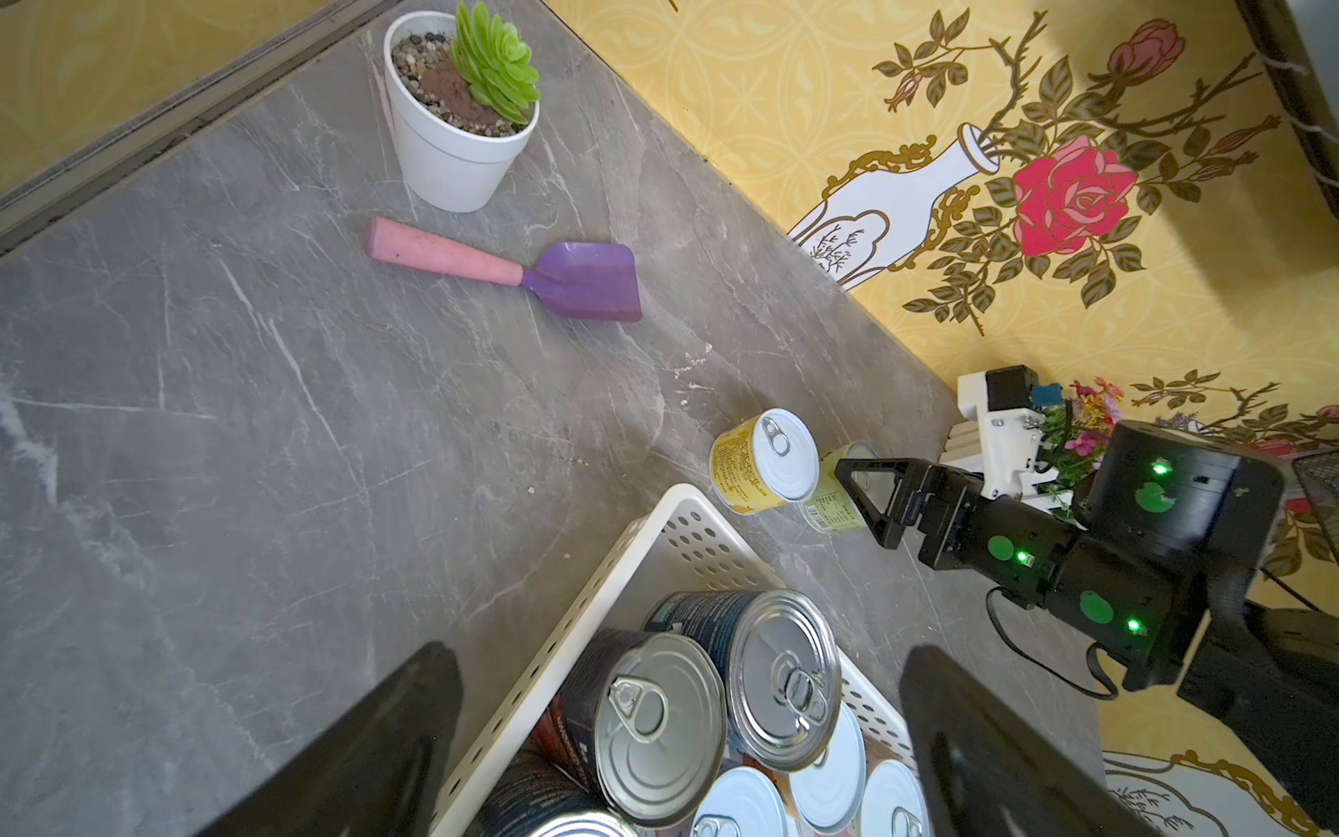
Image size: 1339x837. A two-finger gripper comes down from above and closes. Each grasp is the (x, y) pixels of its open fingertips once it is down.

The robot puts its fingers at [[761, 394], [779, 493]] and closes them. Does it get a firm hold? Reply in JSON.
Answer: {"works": false, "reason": "finger_hits_object"}

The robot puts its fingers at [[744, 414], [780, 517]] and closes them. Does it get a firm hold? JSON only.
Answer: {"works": true}

